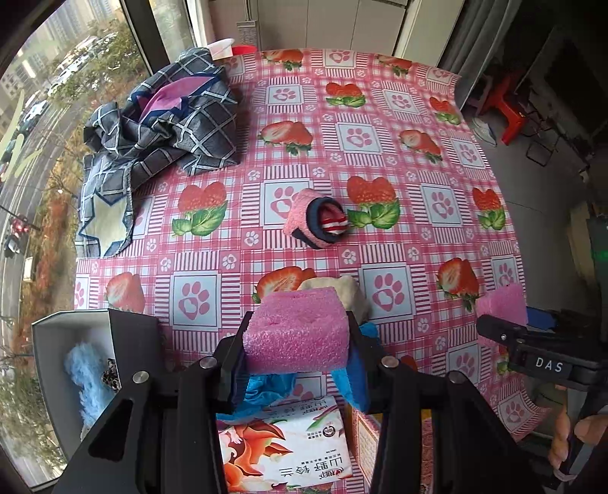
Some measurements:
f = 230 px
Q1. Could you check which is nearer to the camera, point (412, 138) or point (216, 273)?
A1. point (216, 273)

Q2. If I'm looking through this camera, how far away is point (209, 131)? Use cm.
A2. 27.9 cm

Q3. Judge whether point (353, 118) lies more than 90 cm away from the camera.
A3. nope

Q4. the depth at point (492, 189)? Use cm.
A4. 32.0 cm

